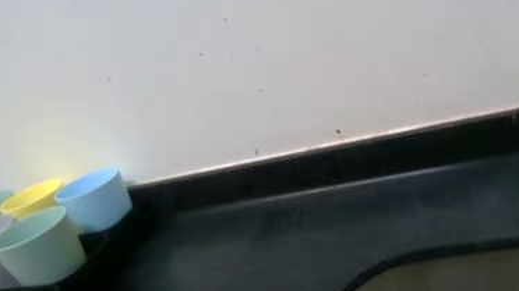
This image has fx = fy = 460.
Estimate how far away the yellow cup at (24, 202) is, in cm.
57.1
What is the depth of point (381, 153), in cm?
49.5
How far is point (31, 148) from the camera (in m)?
0.59
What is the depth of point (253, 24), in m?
0.47
